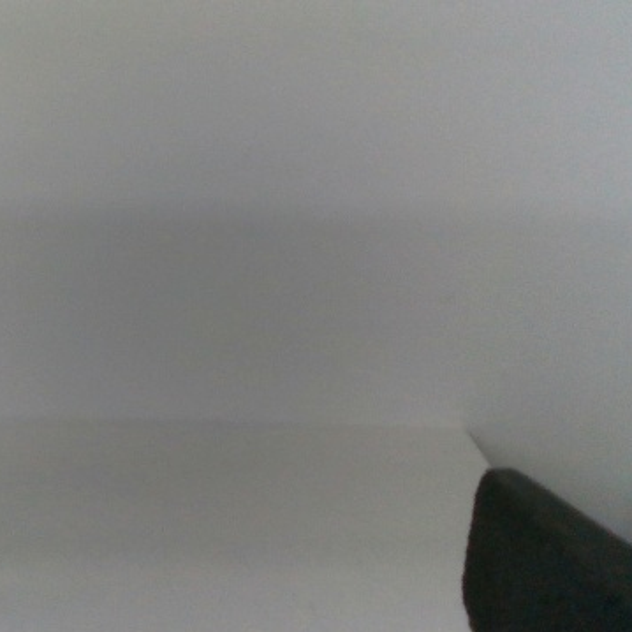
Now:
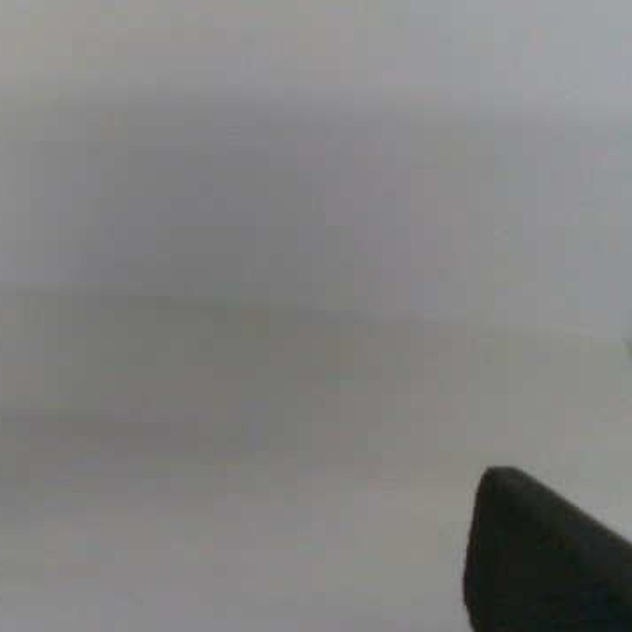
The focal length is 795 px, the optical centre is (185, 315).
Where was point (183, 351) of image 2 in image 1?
[73, 484]
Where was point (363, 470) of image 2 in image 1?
[251, 577]
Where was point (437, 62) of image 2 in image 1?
[282, 204]
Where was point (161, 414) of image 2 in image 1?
[50, 544]
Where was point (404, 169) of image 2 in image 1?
[266, 299]
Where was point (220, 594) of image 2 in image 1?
out of view
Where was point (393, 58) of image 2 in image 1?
[244, 202]
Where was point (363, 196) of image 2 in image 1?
[233, 325]
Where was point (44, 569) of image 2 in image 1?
out of view
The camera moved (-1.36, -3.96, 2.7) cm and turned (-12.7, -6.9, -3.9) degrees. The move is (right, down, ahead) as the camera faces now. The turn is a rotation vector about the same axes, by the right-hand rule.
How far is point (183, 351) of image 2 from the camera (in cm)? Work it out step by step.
Match in image 1: (73, 484)
Lens distortion: small
With the camera's turn undone = (73, 484) rotated by (12.7, 6.9, 3.9) degrees = (166, 300)
Shift in y = 300 - 351 = -51 px
Pixels from centre = 300 - 315 = -15 px
Depth = (focal length · move down - pixels from centre · move ahead) / shift = (795 · (-3.96) - (-15) · 2.7) / (-51) = (-3148.2 - (-40.5)) / (-51) = -3107.7 / (-51) = 60.9 cm
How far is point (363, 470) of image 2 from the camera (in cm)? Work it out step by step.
Match in image 1: (251, 577)
Lens distortion: small
With the camera's turn undone = (251, 577) rotated by (12.7, 6.9, 3.9) degrees = (332, 402)
Shift in y = 402 - 470 = -68 px
Pixels from centre = 402 - 315 = 87 px
Depth = (focal length · move down - pixels from centre · move ahead) / shift = (795 · (-3.96) - 87 · 2.7) / (-68) = (-3148.2 - 234.9) / (-68) = -3383.1 / (-68) = 49.8 cm
